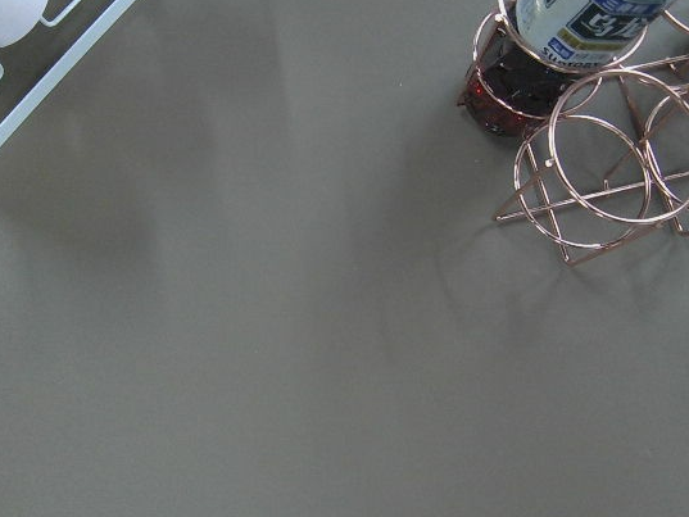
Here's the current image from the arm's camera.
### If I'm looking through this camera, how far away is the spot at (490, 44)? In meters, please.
Looking through the camera, the spot at (490, 44) is about 0.356m away.

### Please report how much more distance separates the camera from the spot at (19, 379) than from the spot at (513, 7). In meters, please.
From the viewpoint, the spot at (19, 379) is farther than the spot at (513, 7) by approximately 0.051m.

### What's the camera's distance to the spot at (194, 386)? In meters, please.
From the viewpoint of this photo, the spot at (194, 386) is 0.387m away.

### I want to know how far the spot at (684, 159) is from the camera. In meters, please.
Looking through the camera, the spot at (684, 159) is about 0.435m away.

